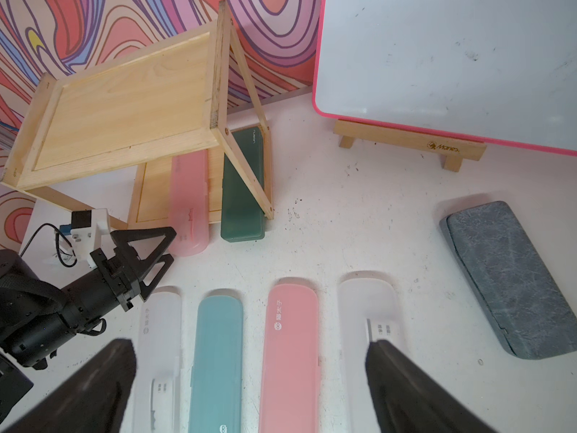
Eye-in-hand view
- hmm, the pink case at (291, 379)... left of my hand or right? Answer in a sentence.
- Relative to my fingers, the pink case at (291, 379) is on my right.
- How far is the pink case at (291, 379) beyond where the jaws currently end, along the gripper axis, in cm? Round it. Answer in a sentence.
- In the gripper's forward direction, the gap from the tips to the pink case at (291, 379) measures 14cm.
